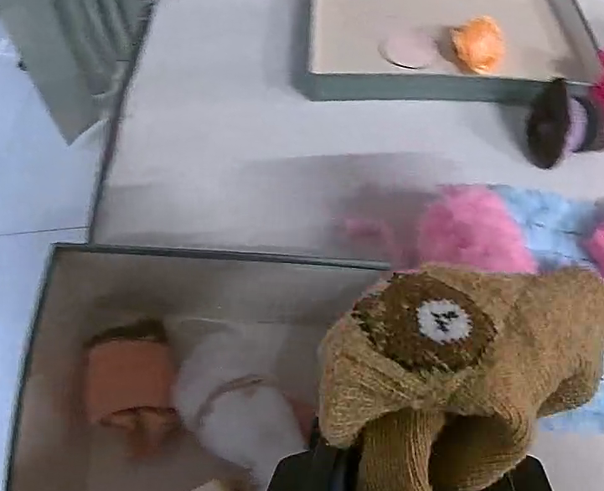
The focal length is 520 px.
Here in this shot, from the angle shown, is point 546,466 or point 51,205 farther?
point 51,205

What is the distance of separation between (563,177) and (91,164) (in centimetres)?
107.7

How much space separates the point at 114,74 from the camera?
129.5 centimetres

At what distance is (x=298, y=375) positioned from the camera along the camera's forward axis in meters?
0.338

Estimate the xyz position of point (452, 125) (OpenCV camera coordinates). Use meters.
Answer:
(0.131, -0.109, 0.439)

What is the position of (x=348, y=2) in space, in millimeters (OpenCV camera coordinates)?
(41, -266, 524)

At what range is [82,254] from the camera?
0.291 m

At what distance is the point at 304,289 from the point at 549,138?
0.249 metres

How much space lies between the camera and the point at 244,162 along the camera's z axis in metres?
0.434

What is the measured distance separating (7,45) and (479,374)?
1.917 m

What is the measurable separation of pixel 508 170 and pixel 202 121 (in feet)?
0.905

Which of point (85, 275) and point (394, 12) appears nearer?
point (85, 275)

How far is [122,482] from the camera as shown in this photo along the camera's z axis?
1.022ft

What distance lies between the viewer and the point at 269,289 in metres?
0.310

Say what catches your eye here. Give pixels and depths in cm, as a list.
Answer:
- counter (255, 178): 42.5 cm

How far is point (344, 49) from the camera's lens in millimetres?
487

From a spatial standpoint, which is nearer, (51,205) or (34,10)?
(34,10)

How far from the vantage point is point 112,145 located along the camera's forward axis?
1.502 feet
